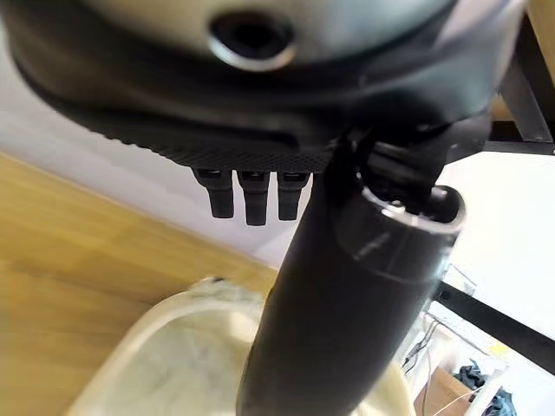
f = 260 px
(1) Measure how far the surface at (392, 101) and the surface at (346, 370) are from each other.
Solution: 7.3 centimeters
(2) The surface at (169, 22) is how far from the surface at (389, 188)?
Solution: 5.2 centimeters
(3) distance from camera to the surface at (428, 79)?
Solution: 4.5 centimeters
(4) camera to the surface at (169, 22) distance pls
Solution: 3.7 centimeters
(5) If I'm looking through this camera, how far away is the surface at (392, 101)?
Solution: 4.8 centimeters
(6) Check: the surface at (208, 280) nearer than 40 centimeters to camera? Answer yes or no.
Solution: yes
